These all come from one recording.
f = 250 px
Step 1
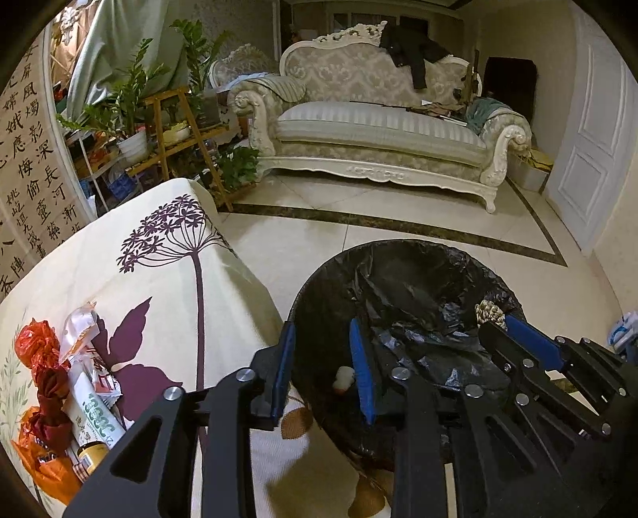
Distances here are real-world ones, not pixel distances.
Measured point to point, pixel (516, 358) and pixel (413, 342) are 18.1 cm apart.
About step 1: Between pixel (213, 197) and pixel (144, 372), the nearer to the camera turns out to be pixel (144, 372).
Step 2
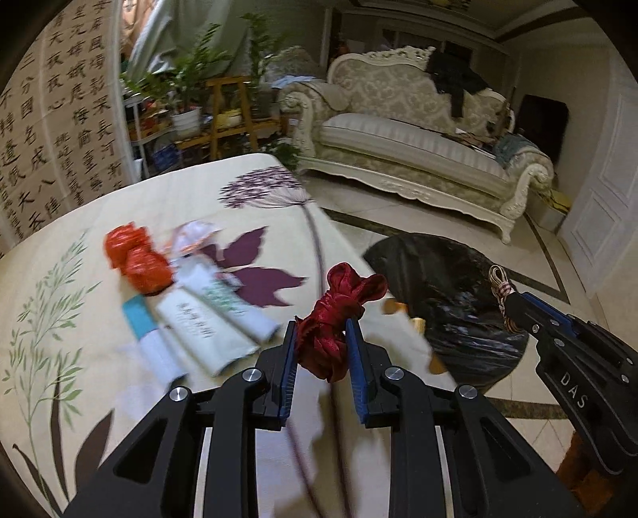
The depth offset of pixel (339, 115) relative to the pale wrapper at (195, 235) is 120.5 cm.
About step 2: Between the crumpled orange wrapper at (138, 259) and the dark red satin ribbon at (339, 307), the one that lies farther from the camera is the crumpled orange wrapper.
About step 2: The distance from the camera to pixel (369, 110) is 165.2 cm.
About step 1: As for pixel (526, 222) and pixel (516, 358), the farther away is pixel (526, 222).
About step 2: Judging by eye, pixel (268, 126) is 113.6 cm from the camera.
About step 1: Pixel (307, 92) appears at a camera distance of 154.9 cm.
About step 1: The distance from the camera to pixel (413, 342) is 26.6 cm.
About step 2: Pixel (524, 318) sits 11.2 cm from the camera.
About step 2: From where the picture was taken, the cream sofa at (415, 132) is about 127.1 cm away.
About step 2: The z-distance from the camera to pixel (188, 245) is 17.9 cm.
